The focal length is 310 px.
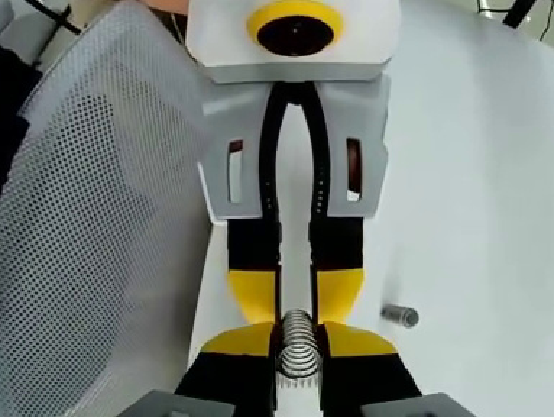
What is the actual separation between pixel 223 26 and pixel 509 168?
1.192 ft

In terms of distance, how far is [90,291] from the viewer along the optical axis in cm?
21.5

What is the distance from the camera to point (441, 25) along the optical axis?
350 mm

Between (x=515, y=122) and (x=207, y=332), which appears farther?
(x=515, y=122)

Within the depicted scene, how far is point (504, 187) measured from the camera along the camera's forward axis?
284 millimetres

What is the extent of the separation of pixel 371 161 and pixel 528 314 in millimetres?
308

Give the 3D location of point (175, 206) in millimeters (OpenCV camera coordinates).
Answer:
(-101, -2, 296)

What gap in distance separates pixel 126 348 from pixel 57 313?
0.278 feet

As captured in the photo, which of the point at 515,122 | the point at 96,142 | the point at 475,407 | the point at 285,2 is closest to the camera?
the point at 285,2

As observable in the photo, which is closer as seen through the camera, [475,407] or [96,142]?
[96,142]

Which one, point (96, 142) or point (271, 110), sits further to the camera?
point (96, 142)

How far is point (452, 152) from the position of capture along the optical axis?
0.972 feet

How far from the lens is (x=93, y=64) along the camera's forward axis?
17.0cm

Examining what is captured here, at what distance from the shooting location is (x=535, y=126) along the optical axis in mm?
304

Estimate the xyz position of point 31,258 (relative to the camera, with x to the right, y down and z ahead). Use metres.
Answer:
(-0.177, 0.039, 0.166)

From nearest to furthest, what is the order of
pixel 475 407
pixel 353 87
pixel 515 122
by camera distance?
1. pixel 353 87
2. pixel 475 407
3. pixel 515 122

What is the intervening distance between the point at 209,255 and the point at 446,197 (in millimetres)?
244

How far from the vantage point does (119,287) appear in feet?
0.80

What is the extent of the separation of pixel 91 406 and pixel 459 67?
0.56 metres

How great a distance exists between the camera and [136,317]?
0.26m

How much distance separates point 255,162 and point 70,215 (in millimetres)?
162

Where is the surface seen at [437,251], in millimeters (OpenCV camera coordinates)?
(157, 44, 270)

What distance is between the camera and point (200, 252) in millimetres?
319
